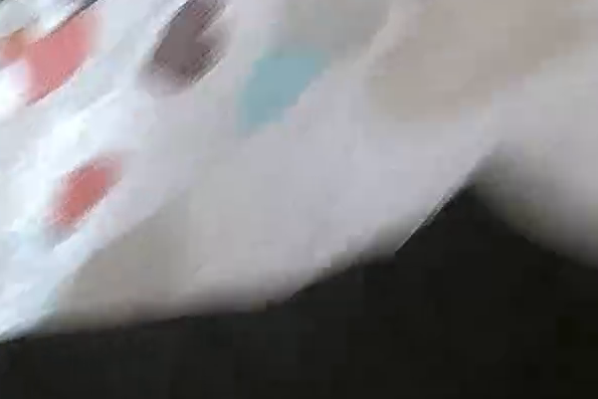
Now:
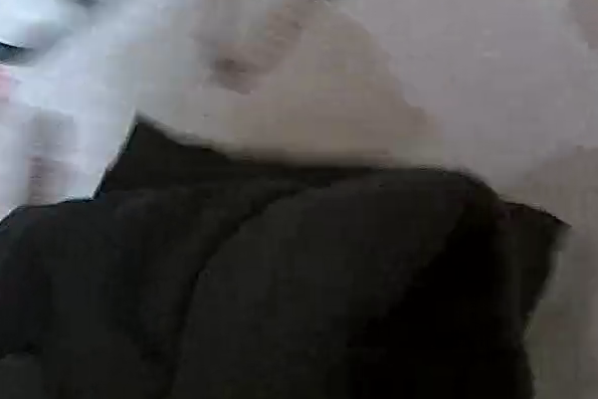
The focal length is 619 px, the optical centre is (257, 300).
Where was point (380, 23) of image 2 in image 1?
out of view
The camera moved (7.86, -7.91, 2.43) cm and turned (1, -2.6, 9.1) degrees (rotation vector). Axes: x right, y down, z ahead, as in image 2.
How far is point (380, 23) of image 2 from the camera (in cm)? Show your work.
In image 1: out of view, so can't triangulate
Depth ~ 20.3 cm
